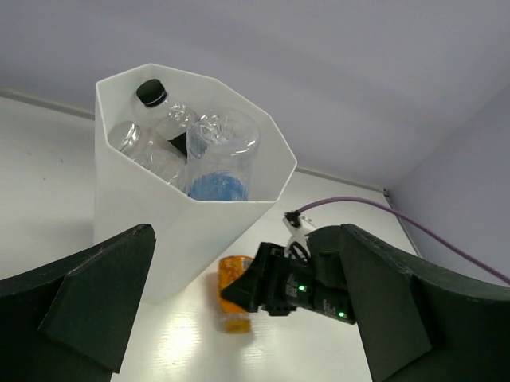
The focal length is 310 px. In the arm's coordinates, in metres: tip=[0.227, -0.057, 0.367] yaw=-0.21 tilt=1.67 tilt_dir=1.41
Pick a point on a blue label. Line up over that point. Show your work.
Blue label: pixel (216, 189)
Spot straight below the gripper: below the picture
Offset right in the picture ≈ 0.015 m
Offset up in the picture ≈ 0.146 m
Picture right, in the arm's axes = (cos(yaw), sin(yaw)) = (cos(-0.21), sin(-0.21)) = (0.978, -0.208)
Picture up, in the arm's axes = (-sin(yaw), cos(yaw)) = (0.208, 0.978)
Move = offset right × picture right + offset up × picture up = 0.015 × (0.978, -0.208) + 0.146 × (0.208, 0.978) = (0.045, 0.140) m
Target = tip + move = (0.227, -0.057) + (0.045, 0.140) = (0.272, 0.083) m
Length of the move = √(0.045² + 0.140²) = 0.147 m
Lined up already (within 0.02 m)? 0.147 ≥ 0.02, so no
